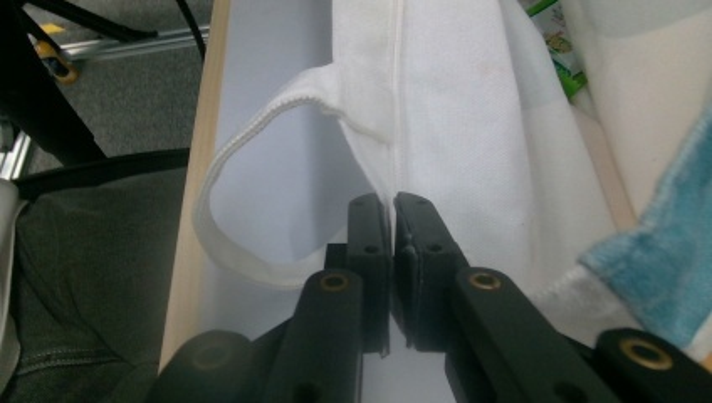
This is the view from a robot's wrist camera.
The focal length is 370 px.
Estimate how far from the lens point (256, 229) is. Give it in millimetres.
Its depth is about 201 millimetres.

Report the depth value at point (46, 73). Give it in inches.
14.8 inches or so.

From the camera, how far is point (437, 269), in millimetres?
About 75 millimetres.

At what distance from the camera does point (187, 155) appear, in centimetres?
Estimated at 42.8 centimetres.

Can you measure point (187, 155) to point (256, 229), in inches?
Best guess: 10.9 inches.

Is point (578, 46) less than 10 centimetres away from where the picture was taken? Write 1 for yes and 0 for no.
0

